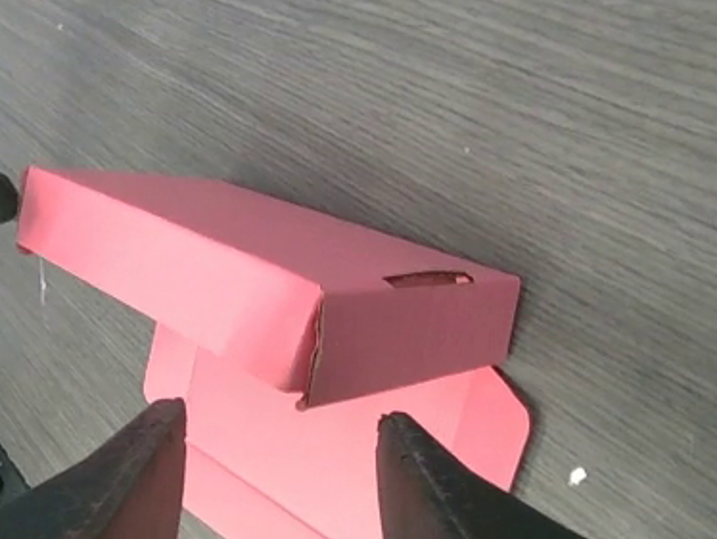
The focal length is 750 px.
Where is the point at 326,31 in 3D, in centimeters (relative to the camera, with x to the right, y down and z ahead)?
(-1.1, -7.9, 25.8)

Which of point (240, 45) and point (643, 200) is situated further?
point (240, 45)

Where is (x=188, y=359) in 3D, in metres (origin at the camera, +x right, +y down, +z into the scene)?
(-0.068, 0.036, 0.295)

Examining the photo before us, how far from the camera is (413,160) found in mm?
235

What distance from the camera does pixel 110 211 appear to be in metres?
0.192

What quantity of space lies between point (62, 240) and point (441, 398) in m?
0.119

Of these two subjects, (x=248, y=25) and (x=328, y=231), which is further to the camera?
(x=248, y=25)

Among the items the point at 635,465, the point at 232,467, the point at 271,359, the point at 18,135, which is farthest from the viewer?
the point at 18,135

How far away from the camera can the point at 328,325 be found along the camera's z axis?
15.1 cm

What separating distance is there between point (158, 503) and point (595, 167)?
142 mm

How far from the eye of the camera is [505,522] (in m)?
0.086

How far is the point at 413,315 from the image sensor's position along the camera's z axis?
0.567ft

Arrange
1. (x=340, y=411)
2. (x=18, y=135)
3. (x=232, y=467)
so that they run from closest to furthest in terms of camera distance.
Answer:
(x=340, y=411) < (x=232, y=467) < (x=18, y=135)

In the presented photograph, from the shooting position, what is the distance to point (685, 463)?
0.183 m

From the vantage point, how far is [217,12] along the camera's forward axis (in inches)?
11.49

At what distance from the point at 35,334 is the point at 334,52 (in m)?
0.221

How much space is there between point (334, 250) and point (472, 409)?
0.065m

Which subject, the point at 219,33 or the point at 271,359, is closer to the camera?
the point at 271,359

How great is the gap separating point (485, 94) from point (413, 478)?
0.477ft

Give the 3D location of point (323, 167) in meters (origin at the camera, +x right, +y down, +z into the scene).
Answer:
(-0.012, -0.034, 0.257)

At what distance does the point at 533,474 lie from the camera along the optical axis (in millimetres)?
206

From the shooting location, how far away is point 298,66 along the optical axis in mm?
265

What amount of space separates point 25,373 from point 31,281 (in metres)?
0.049
